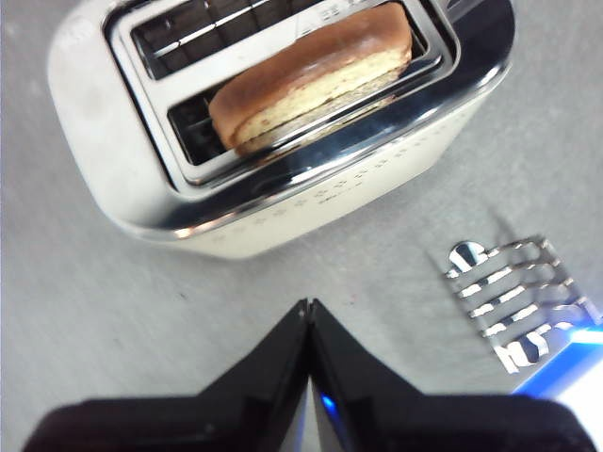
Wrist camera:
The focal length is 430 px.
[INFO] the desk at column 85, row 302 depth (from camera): 16 inches
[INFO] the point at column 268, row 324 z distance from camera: 15 inches
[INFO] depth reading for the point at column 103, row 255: 16 inches
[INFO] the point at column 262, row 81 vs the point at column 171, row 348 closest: the point at column 262, row 81
